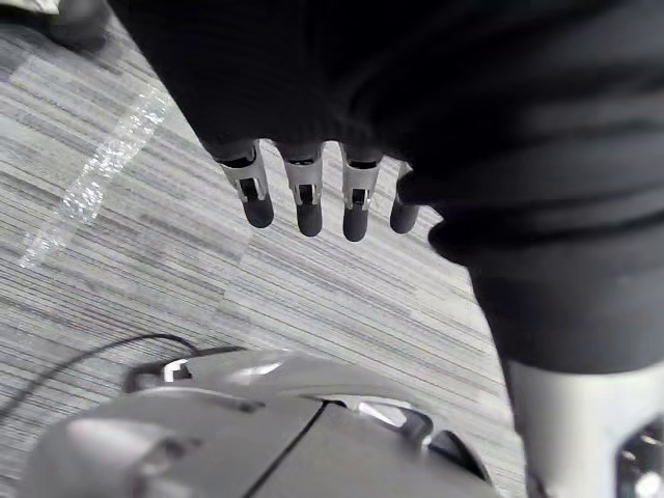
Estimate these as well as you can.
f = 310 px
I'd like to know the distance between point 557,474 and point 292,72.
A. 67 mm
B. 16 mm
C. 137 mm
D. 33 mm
C.

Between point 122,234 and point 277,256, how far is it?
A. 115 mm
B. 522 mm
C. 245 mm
C.

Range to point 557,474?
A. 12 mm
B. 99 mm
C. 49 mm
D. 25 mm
B.

